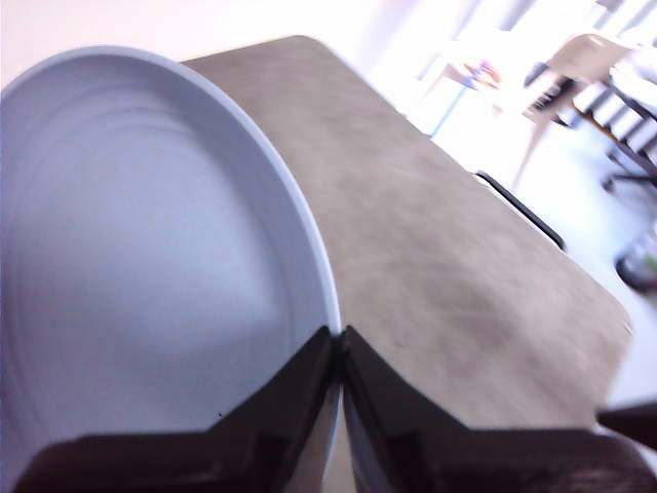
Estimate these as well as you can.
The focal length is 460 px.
[request] Of pixel 9,319 and pixel 344,241, which lies nearer to the camera?
[reply] pixel 9,319
[request] I need to know if pixel 148,263 is closer than 90 mm to the camera. Reply YES or NO.
[reply] NO
[request] If I'm looking through this camera, how far away is the blue plate at pixel 134,258 (millimetres)?
[reply] 175 mm
